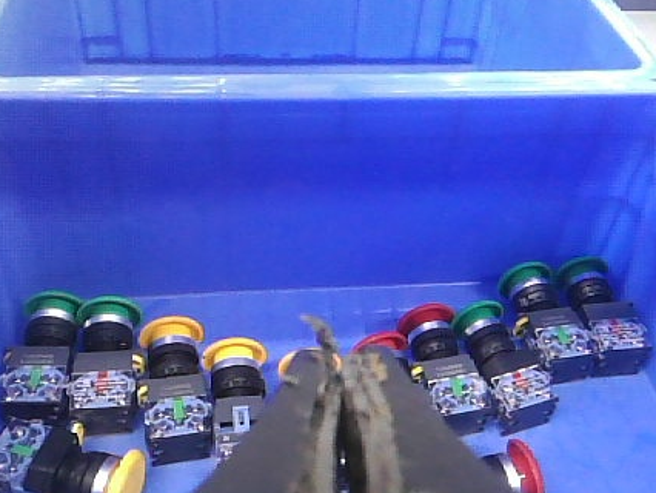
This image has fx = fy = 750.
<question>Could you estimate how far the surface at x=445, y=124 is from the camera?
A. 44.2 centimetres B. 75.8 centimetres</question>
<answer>A</answer>
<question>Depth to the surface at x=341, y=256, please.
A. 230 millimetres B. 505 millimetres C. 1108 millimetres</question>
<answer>B</answer>
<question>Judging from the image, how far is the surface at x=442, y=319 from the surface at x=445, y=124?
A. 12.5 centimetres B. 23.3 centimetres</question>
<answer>A</answer>
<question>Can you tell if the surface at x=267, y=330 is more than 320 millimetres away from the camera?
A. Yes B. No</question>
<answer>A</answer>
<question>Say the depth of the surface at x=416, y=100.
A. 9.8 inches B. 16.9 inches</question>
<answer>B</answer>
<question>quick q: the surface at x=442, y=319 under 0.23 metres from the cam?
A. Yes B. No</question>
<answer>B</answer>
